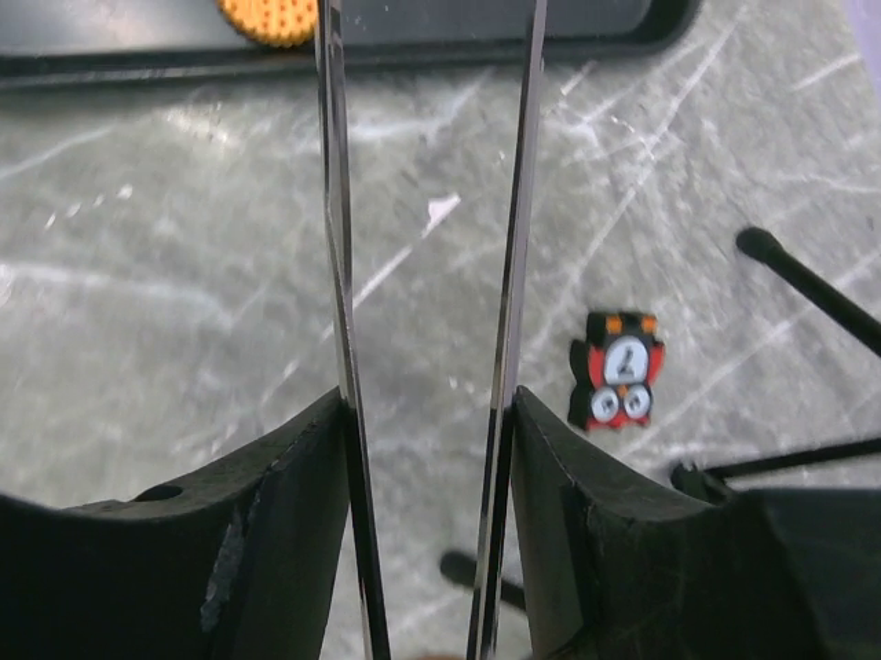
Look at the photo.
Input: How far is the round orange biscuit from the closed-fingertip point along each camera axis (x right, y up, z backward)? Report x, y, z in cm, measured from the fingertips.
Output: [-6.2, 14.0, -6.5]
